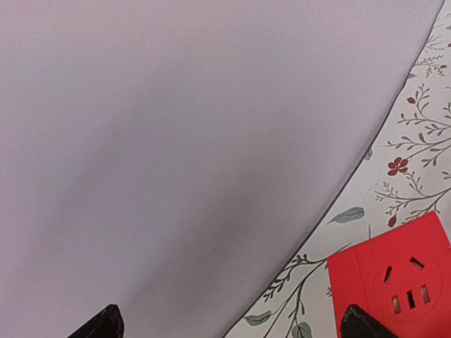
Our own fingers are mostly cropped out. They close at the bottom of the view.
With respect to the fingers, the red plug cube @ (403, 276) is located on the right.
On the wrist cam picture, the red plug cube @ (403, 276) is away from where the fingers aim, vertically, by 1.4 cm up.
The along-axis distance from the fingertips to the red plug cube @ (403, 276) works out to 0.6 cm.
